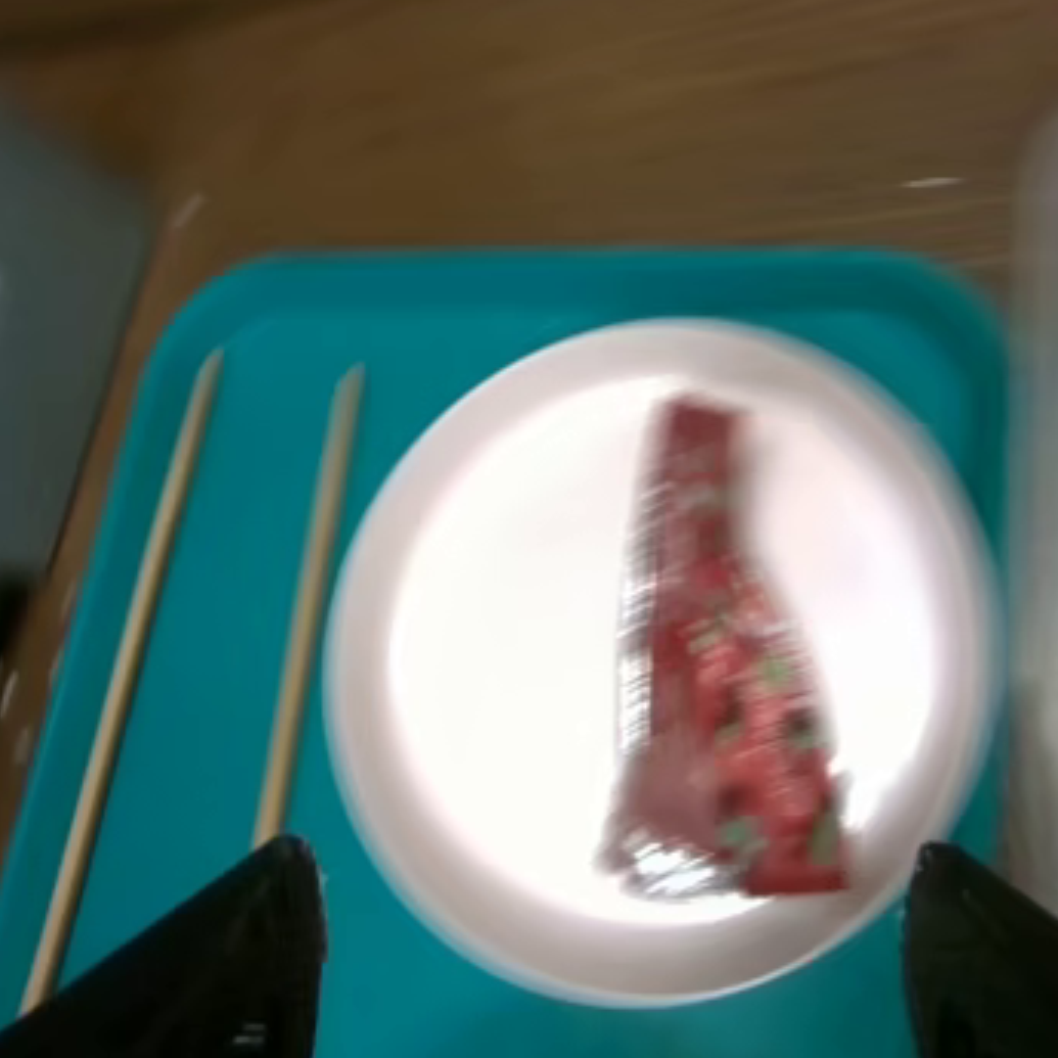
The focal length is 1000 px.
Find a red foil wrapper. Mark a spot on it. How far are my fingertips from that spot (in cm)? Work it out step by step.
Where the fingertips would meet: pixel (605, 895), depth ≈ 9.5 cm
Red foil wrapper: pixel (728, 795), depth ≈ 25.9 cm
Forward = object depth − fingertip depth = 25.9 − 9.5 = 16.4 cm
Right of the fingertips ≈ 3.2 cm
Down from the fingertips ≈ 3.4 cm
Total distance = √(forward² + right² + down²) = √(16.4² + 3.2² + 3.4²) = 17.1 cm
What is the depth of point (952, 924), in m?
0.082
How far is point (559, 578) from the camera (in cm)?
30.0
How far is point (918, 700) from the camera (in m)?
0.250
